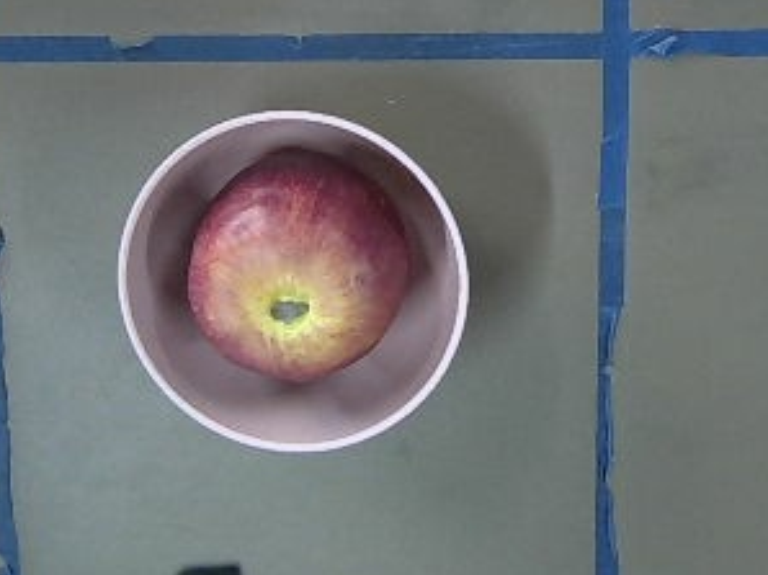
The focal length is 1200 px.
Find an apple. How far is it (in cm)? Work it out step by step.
Location: (297, 269)
Edge pixels: (217, 348), (377, 188)
Apparent size = sqrt((377 - 217)^2 + (348 - 188)^2) = 226 px
Actual size: about 7.5 cm
Distance = focal length * actual size / apparent size = 1200 * 7.5 / 226 = 39.8 cm
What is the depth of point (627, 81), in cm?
44.3
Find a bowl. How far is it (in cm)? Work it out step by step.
Location: (264, 411)
Edge pixels: (293, 112), (293, 449)
Apparent size = 449 - 112 = 337 px
Actual size: about 12.2 cm
Distance = focal length * actual size / apparent size = 1200 * 12.2 / 337 = 43.4 cm
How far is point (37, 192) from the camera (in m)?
0.46
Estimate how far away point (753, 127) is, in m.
0.44
